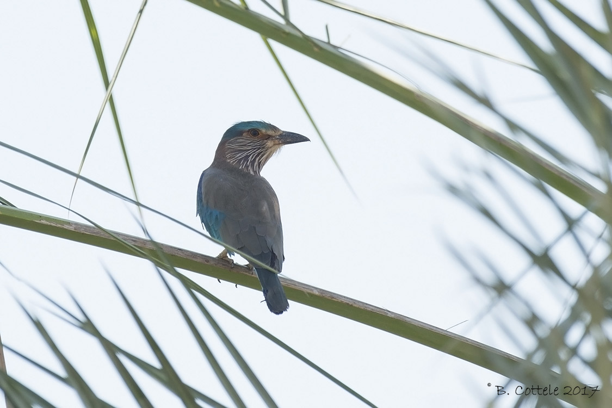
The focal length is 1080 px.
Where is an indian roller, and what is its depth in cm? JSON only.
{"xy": [247, 202], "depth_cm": 122.5}
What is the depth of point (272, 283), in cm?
102.0
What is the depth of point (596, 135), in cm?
52.6
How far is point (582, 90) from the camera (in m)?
0.530
